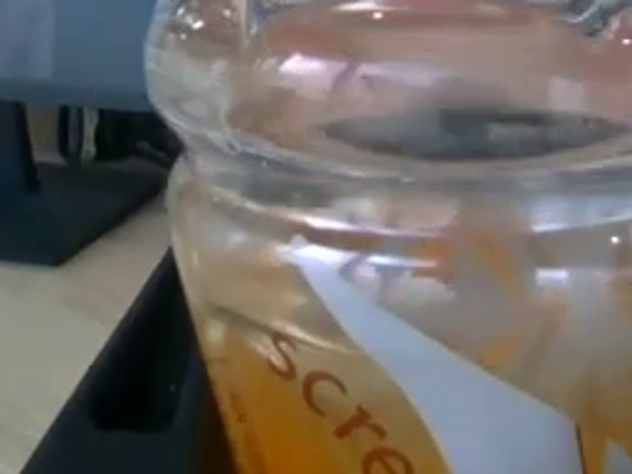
Which one is less deep in the scene, the spot at (30, 193) or the spot at (383, 344)? -> The spot at (383, 344) is closer to the camera.
Would you say the spot at (457, 297) sits under 200 mm away from the camera? Yes or no? -> yes
How far does the spot at (102, 16) lie from the point of view of this shot? (in mm) -> I'd say 650 mm.
What depth does the camera see the spot at (132, 228) at? (in mm) -> The depth is 718 mm.
